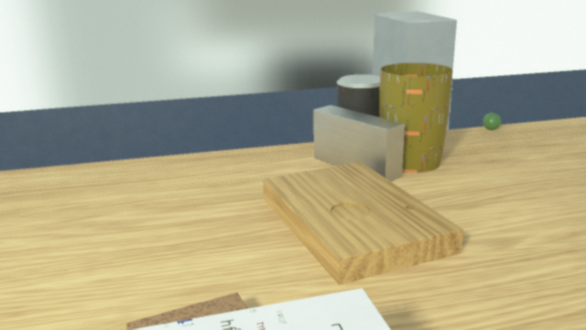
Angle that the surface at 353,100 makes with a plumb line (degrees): 0
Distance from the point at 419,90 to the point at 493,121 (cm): 26
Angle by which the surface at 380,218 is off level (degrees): 0
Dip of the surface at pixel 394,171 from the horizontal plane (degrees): 90
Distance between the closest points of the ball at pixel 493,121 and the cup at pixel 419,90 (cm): 16
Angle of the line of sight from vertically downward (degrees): 69
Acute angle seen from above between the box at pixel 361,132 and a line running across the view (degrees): 49
